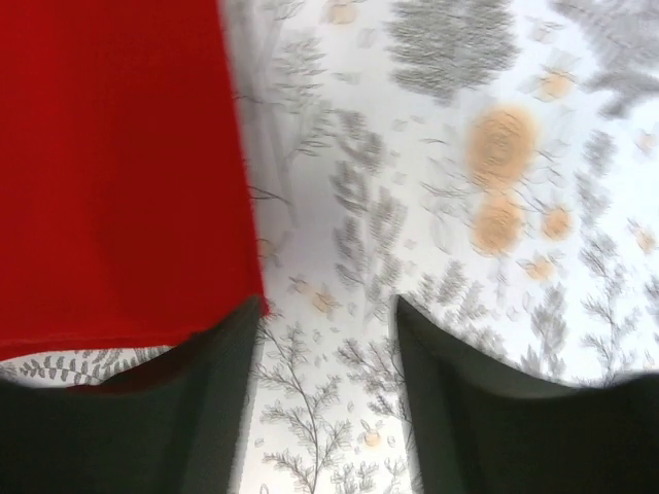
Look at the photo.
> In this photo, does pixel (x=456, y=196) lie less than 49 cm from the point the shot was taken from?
yes
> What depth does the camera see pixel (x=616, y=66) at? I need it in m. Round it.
Approximately 0.20 m.
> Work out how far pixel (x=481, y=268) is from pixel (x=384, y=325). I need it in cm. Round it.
Around 6 cm.
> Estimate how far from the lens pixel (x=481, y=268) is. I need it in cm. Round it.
I'd say 22 cm.
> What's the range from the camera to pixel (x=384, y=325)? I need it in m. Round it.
Around 0.22 m.
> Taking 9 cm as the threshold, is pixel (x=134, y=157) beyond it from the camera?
yes
